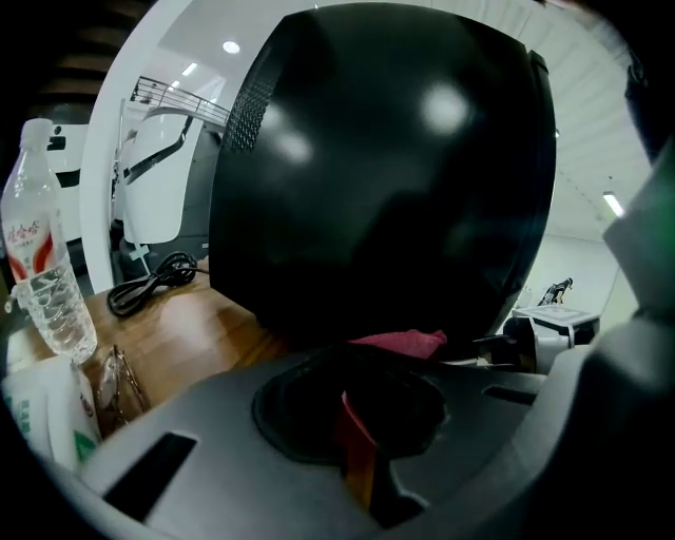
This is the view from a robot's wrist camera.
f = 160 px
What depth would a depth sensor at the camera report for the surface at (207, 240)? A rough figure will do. about 953 millimetres
